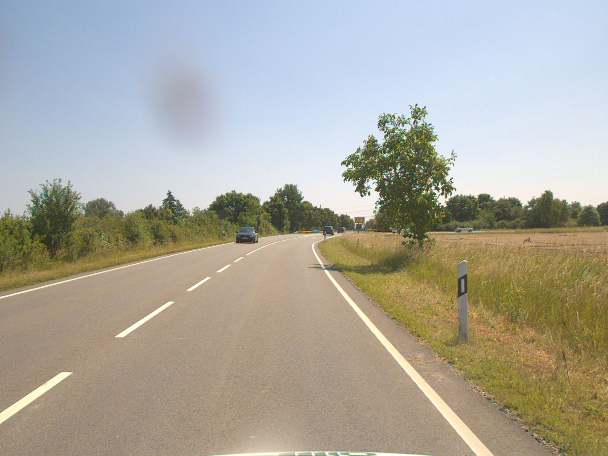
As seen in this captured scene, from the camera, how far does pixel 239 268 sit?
21772 millimetres

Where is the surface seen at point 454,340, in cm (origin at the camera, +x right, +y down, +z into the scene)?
(200, 143, 819)

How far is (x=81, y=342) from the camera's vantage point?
788 centimetres

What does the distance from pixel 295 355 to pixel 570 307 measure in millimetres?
4604

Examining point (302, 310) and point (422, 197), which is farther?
point (422, 197)

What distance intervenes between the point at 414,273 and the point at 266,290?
632 cm

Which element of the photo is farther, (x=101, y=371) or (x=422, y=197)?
(x=422, y=197)

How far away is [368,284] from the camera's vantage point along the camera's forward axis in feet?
52.9

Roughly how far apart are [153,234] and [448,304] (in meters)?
35.3

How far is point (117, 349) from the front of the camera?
24.5 ft

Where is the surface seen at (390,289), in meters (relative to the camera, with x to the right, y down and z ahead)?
(2.24, 1.53, 16.03)

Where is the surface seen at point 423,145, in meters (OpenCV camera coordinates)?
(4.37, -2.88, 22.57)

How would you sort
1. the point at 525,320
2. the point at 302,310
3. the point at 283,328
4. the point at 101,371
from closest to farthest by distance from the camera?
the point at 101,371 → the point at 283,328 → the point at 525,320 → the point at 302,310

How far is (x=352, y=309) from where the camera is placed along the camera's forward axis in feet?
37.5

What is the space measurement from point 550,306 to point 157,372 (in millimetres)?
6640

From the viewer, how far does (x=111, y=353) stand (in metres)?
7.30

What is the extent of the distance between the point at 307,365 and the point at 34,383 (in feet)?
9.12

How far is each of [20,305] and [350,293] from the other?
6.99 m

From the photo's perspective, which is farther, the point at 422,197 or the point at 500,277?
the point at 422,197

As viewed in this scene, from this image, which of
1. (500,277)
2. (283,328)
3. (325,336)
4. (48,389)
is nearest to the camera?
(48,389)

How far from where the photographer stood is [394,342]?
27.0ft

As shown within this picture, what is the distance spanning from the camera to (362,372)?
653cm

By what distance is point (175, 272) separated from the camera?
775 inches
